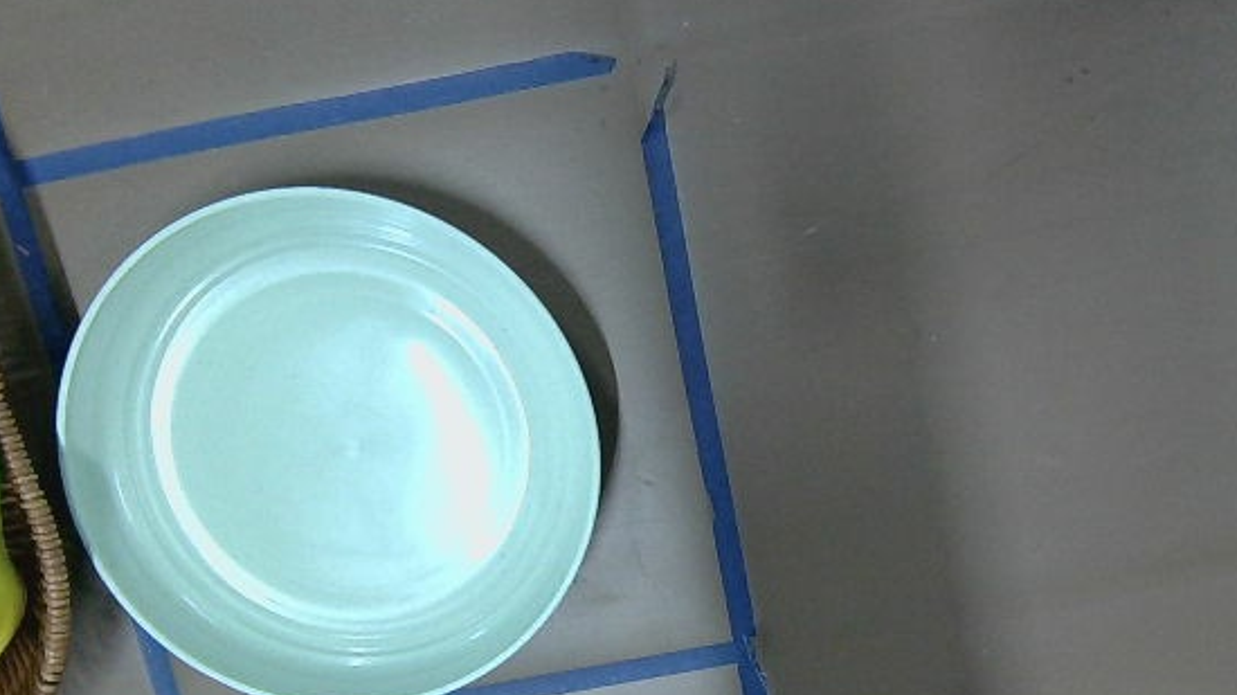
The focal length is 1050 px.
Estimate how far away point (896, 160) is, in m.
0.39
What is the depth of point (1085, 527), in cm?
42.8
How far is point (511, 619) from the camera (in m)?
0.41
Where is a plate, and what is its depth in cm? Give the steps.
Location: (331, 432)
Edge pixels: (133, 256), (521, 644)
Apparent size = √((521 - 133)² + (644 - 256)²) = 549 px
True size ≈ 20.0 cm
Depth = focal length · true size / apparent size = 1050 · 20.0 / 549 = 38.3 cm
